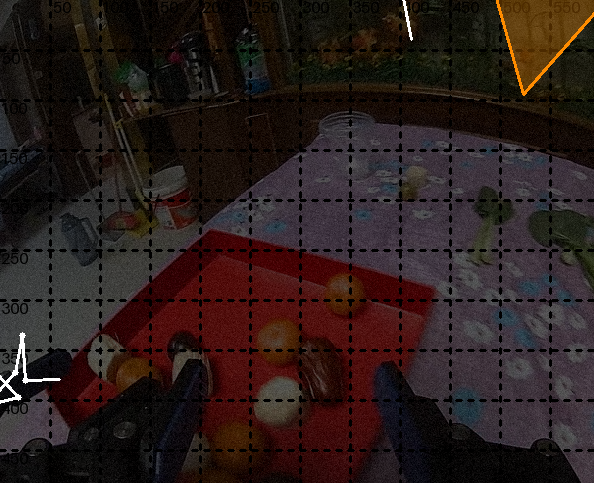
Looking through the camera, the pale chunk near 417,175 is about 41 cm away.
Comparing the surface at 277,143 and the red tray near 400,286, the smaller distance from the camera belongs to the red tray near 400,286.
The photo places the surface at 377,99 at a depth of 118 cm.
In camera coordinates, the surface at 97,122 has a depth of 367 cm.
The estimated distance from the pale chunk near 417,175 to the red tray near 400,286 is 22 cm.
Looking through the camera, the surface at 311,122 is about 138 cm away.
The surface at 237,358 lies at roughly 24 cm from the camera.
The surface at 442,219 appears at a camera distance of 35 cm.
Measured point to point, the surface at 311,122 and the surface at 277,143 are 21 cm apart.
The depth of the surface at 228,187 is 163 cm.
